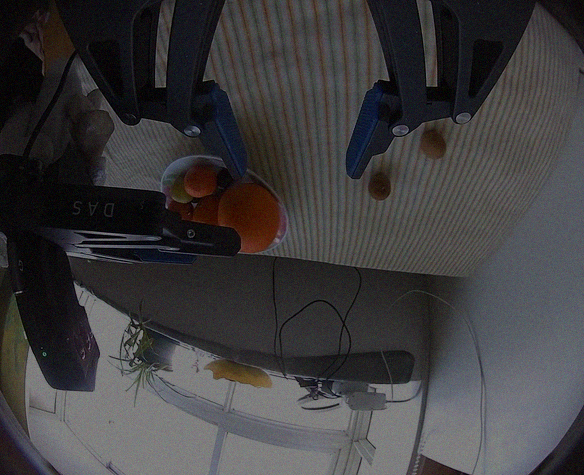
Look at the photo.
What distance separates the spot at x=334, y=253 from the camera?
13.8 in
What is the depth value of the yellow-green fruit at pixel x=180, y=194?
9.4 in
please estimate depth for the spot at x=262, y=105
7.2 in
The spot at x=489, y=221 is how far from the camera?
8.8 in
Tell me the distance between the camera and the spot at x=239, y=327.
20.2 in
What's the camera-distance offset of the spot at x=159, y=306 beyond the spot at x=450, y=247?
10.5 in
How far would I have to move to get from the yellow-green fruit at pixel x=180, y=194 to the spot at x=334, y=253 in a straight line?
9.4 in
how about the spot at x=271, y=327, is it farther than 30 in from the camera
no
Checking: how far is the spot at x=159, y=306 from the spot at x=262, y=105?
24.6 in
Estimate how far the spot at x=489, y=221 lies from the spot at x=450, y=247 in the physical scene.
3.1 in
